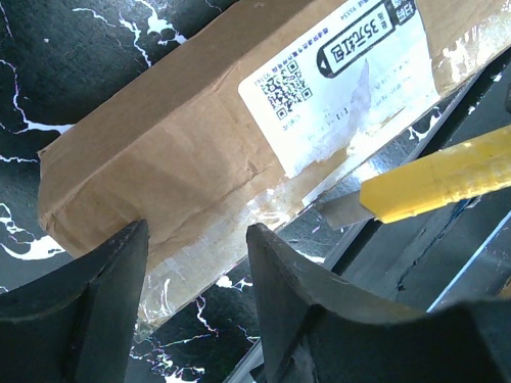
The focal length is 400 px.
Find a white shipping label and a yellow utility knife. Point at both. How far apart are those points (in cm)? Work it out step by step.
White shipping label: pixel (355, 76), depth ~ 15.0 cm
Yellow utility knife: pixel (484, 164), depth ~ 13.2 cm
Offset across the image ~ 5.0 cm
Depth offset = 15.0 - 13.2 = 1.8 cm
Straight-line distance = sqrt(offset across the image**2 + depth offset**2) = sqrt(5.0**2 + 1.8**2) = 5.3 cm
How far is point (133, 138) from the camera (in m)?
0.137
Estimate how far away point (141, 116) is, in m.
0.143
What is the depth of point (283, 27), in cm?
13.6
